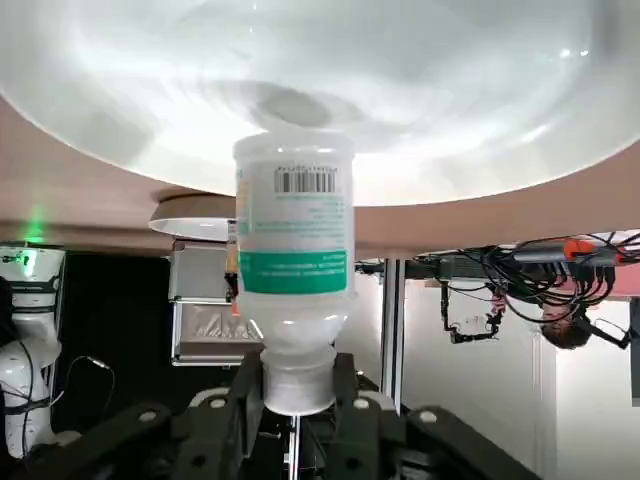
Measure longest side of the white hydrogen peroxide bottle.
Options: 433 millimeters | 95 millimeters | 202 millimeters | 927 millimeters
95 millimeters
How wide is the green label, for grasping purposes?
13 millimeters
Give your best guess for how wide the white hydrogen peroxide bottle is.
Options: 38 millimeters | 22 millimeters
38 millimeters
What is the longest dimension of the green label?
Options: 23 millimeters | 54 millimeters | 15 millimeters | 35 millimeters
35 millimeters
